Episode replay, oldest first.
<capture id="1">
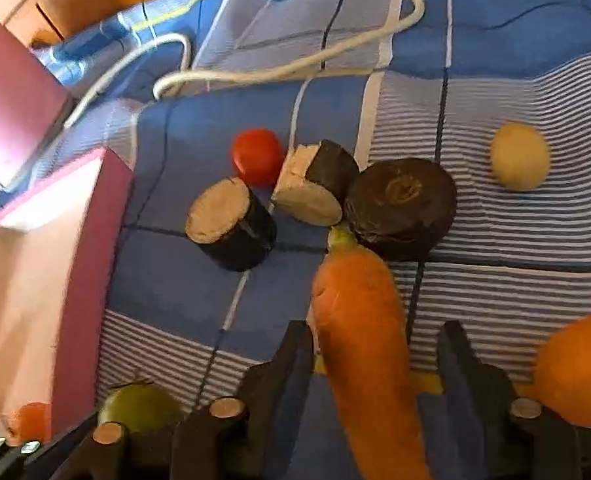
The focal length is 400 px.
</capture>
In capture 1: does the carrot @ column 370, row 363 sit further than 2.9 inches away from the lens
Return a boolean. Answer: True
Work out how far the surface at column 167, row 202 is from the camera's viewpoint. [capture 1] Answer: 8.9 inches or so.
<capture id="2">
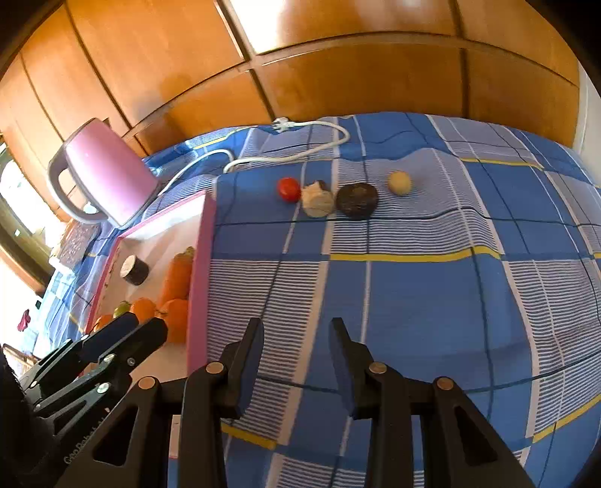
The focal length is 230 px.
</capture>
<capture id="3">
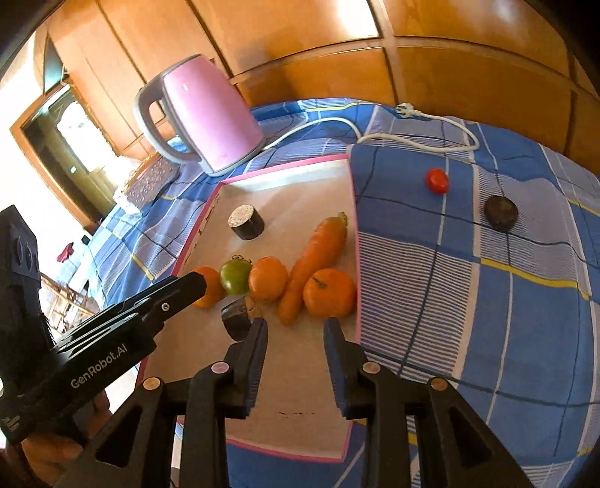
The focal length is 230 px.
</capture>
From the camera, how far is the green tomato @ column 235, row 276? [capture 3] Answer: It's roughly 7.7 inches from the lens.
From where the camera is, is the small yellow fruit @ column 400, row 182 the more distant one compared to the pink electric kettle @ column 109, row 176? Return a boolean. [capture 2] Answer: False
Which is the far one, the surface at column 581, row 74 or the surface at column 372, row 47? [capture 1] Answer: The surface at column 372, row 47 lies farther out.
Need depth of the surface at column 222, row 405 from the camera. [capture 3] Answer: About 2.4 inches.
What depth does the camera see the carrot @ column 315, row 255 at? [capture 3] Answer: Looks like 7.2 inches.
